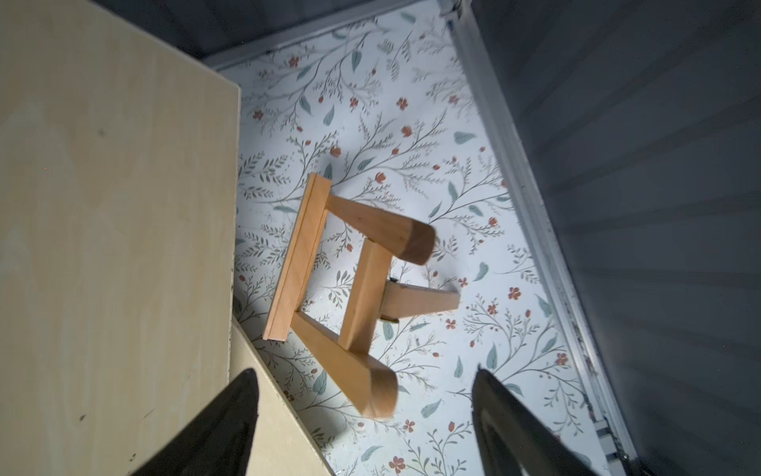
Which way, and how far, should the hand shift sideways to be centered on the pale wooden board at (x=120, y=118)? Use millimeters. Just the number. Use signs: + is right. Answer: -148
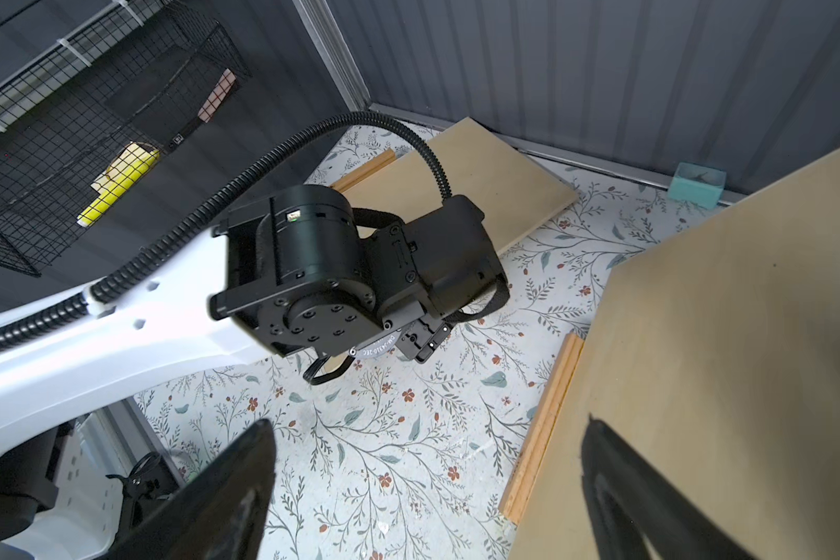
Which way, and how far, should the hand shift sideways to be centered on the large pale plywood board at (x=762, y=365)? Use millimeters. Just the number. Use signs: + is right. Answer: +190
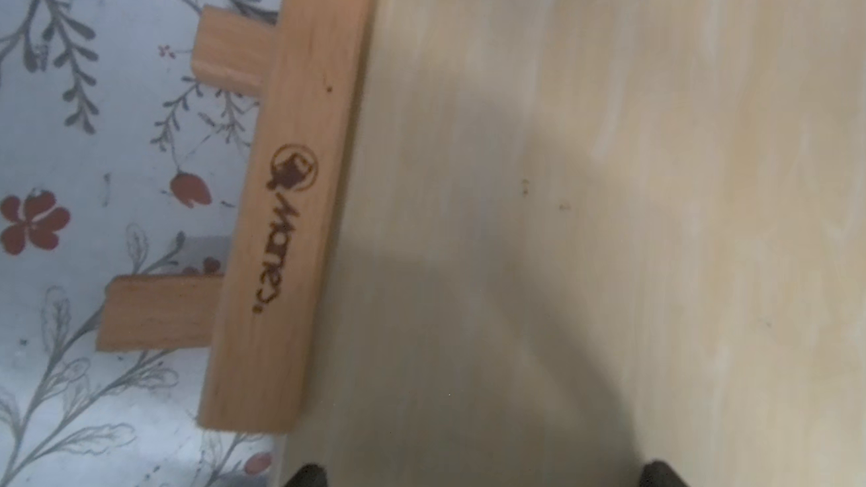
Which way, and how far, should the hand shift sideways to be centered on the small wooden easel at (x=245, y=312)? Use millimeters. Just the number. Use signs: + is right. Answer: -50
